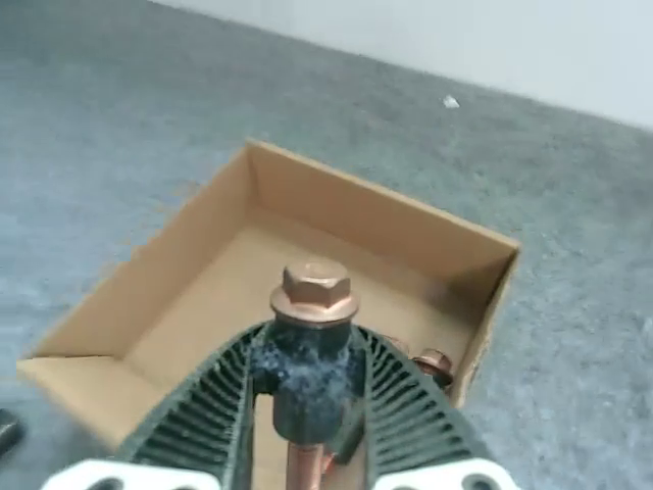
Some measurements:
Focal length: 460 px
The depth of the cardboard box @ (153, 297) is 9 inches.
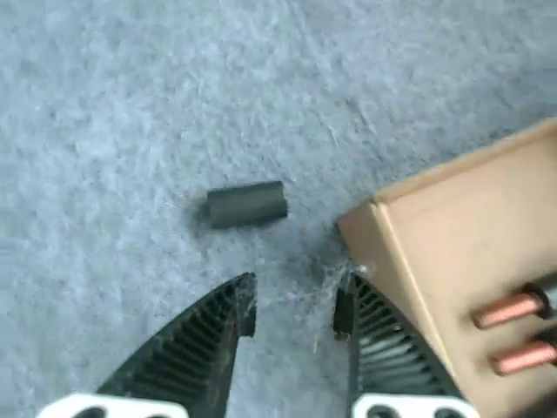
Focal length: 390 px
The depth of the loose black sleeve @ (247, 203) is 7 inches.
